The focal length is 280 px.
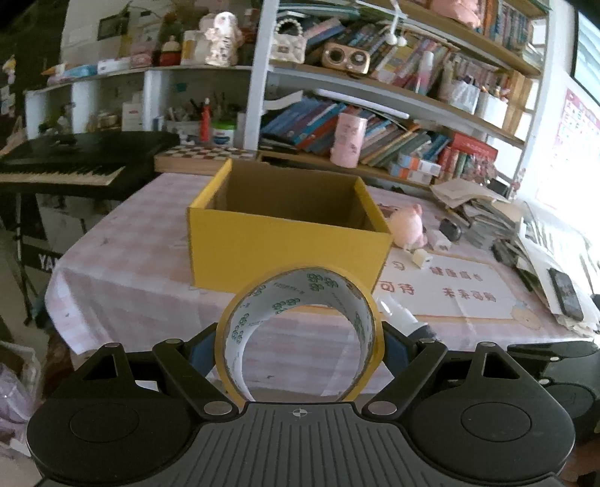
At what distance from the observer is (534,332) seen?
0.38 meters

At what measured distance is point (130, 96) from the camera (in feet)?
3.04

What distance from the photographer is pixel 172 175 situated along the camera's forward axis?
66.7 centimetres

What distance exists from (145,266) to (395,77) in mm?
869

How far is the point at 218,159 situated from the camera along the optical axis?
26.76 inches

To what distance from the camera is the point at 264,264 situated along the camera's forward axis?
0.33 metres

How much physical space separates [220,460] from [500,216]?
35.12 inches

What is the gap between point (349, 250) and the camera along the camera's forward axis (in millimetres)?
322

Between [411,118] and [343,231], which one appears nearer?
[343,231]

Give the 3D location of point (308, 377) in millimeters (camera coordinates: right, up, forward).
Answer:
(10, -188, 415)

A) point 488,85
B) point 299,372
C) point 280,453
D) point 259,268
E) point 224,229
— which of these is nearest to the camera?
point 280,453

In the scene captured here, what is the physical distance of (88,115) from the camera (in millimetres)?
836

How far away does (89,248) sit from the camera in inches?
14.69

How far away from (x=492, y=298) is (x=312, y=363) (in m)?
0.37

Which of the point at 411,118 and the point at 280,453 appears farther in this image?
the point at 411,118

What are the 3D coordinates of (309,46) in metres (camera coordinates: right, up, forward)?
(0.026, 0.646, 0.675)

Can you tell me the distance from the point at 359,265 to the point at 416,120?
80.5 cm
